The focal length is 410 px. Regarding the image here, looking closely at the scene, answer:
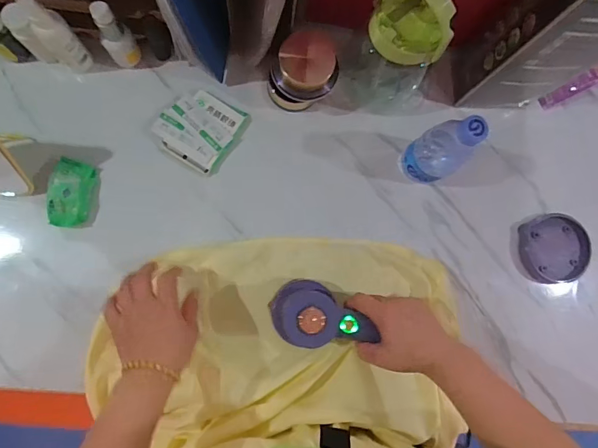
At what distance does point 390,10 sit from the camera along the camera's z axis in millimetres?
457

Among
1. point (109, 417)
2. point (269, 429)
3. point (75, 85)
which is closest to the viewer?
point (109, 417)

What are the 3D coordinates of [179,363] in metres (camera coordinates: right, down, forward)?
(-0.133, 0.155, 0.454)

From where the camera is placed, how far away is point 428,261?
58.3 cm

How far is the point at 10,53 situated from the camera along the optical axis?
0.541 meters

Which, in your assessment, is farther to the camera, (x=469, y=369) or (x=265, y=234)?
(x=265, y=234)

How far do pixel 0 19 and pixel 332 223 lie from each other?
19.30 inches

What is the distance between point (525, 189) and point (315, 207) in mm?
319

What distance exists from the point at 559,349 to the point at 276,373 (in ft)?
1.417

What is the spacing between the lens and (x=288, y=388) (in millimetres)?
525

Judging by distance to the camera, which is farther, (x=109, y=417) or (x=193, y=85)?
(x=193, y=85)

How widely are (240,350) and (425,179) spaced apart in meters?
0.340

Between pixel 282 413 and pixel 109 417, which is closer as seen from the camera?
pixel 109 417

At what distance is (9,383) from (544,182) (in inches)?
31.62

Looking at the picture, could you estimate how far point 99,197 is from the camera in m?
0.552

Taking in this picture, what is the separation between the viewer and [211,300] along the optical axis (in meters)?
0.538

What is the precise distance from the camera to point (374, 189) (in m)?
0.590

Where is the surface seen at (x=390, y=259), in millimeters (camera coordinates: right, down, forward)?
(131, 51, 580)

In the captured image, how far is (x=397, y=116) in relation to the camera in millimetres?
603

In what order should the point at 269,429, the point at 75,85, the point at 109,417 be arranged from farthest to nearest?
the point at 75,85 → the point at 269,429 → the point at 109,417

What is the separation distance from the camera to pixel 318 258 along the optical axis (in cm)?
57.6

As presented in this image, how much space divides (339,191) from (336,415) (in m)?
0.297

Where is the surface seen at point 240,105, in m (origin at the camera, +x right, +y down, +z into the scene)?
(-0.083, -0.167, 0.574)
